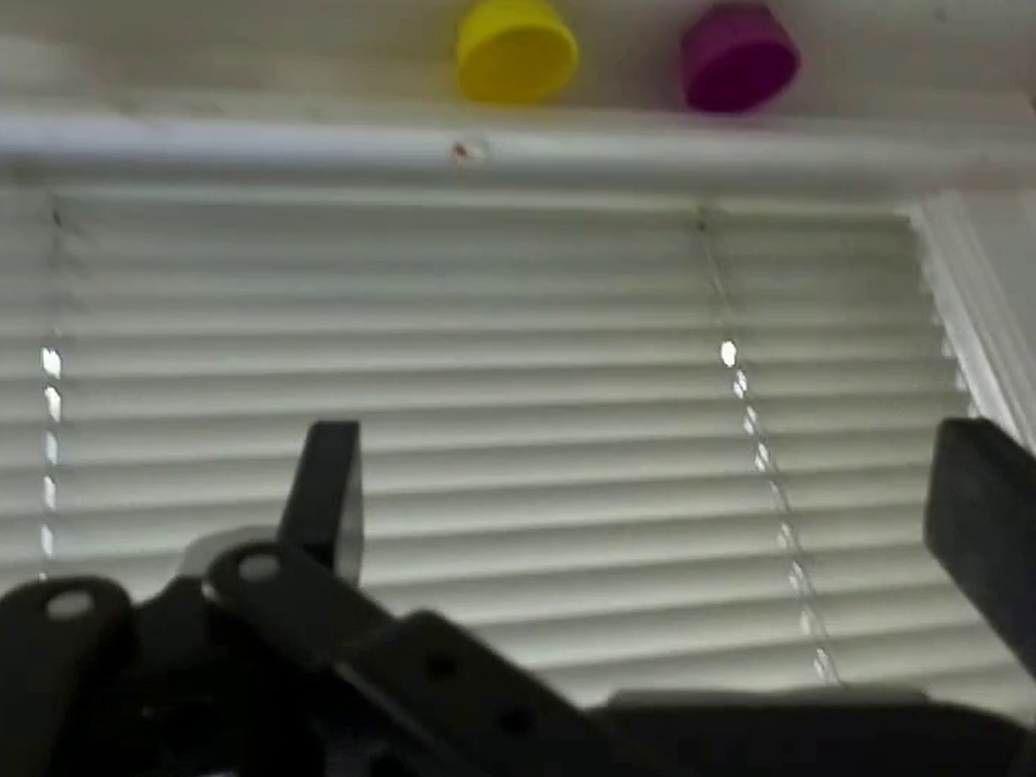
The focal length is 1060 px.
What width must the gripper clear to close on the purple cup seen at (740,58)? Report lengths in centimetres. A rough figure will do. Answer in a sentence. The true width of the purple cup seen at (740,58) is 6 centimetres.
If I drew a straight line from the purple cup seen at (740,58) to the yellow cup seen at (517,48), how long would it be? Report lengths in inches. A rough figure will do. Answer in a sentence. distance from the purple cup seen at (740,58) to the yellow cup seen at (517,48) is roughly 5 inches
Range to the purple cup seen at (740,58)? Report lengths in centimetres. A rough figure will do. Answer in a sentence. Along the camera's viewing axis, the purple cup seen at (740,58) is 54 centimetres out.
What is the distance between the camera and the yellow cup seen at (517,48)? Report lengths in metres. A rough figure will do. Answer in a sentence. The range from the camera to the yellow cup seen at (517,48) is 0.51 metres.
